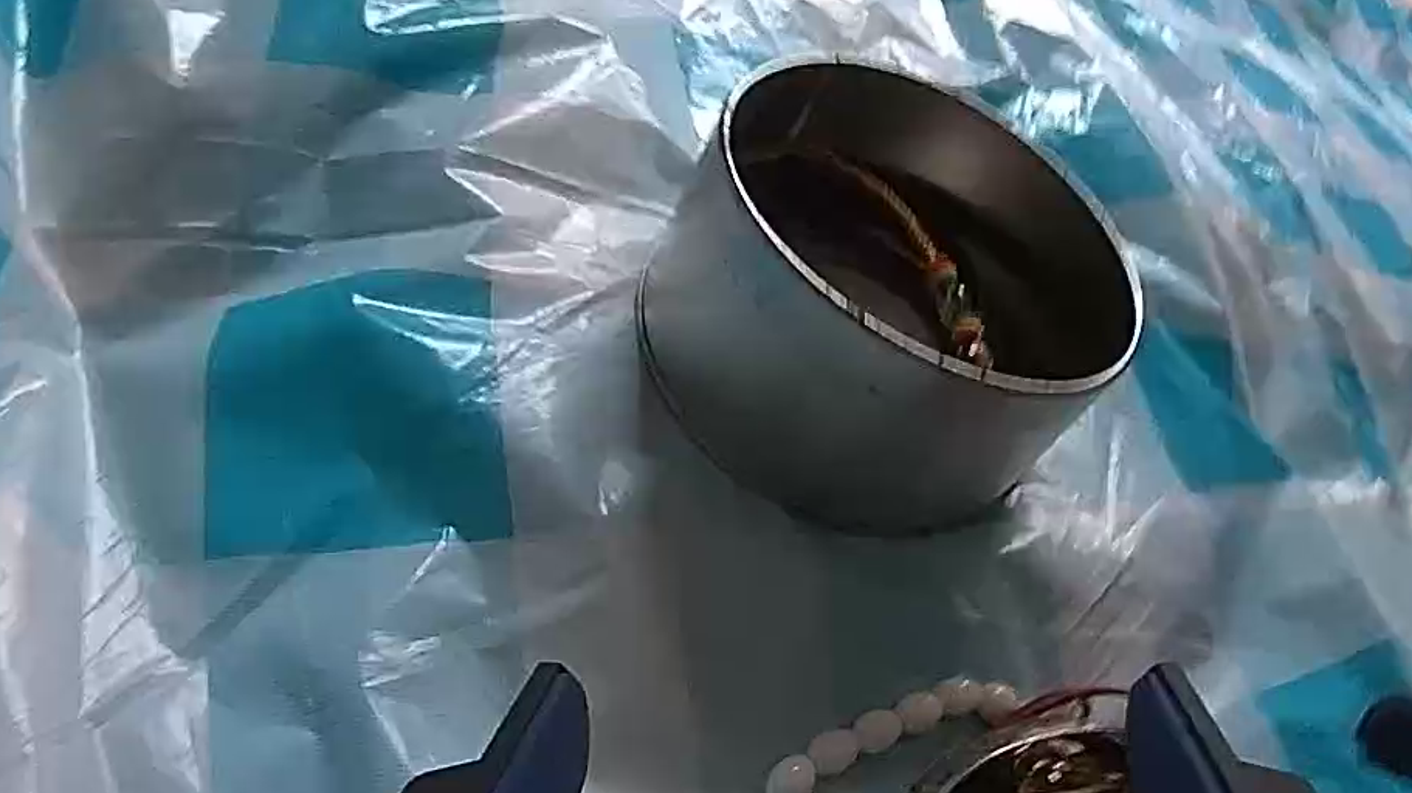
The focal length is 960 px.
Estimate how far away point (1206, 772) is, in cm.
9.1
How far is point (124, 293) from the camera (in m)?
0.144
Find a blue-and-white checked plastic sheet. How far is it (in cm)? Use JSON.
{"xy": [180, 51], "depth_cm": 15.6}
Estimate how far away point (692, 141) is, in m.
0.233
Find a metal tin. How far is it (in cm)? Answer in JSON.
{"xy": [783, 346], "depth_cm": 16.5}
